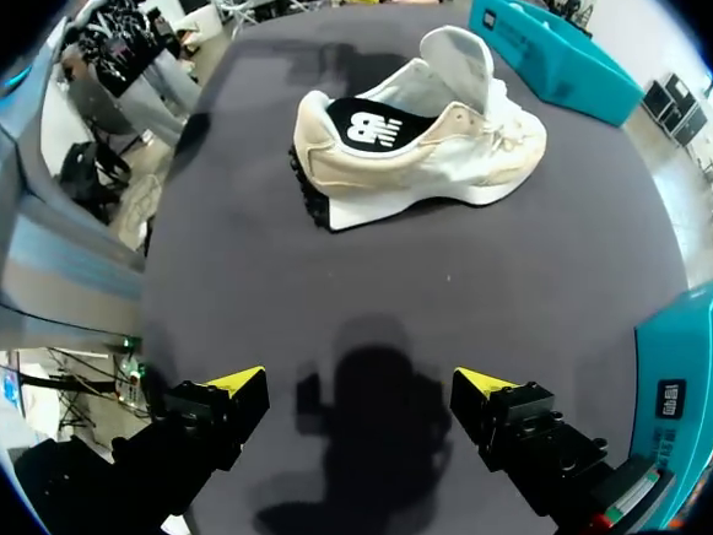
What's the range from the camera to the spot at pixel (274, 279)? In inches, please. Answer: 9.5 in
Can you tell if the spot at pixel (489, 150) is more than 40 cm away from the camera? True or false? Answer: False
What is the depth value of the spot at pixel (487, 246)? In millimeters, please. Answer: 234 mm
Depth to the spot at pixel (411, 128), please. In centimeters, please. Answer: 20.9 cm
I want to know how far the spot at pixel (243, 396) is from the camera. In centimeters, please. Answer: 8.0 cm
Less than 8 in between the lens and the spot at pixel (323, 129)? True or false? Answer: True
